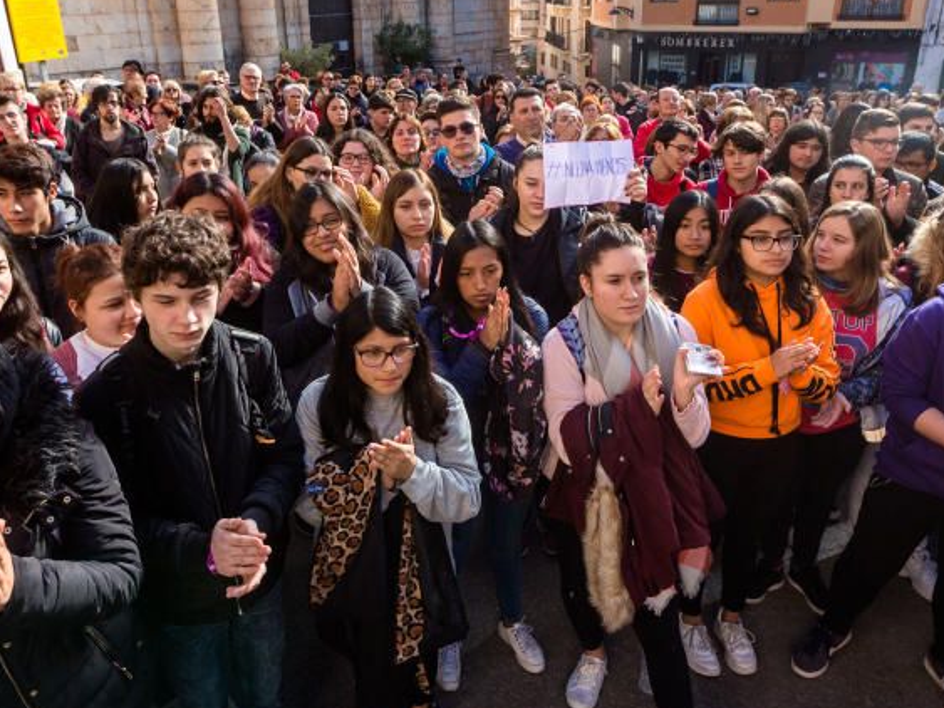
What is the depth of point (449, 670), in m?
3.031
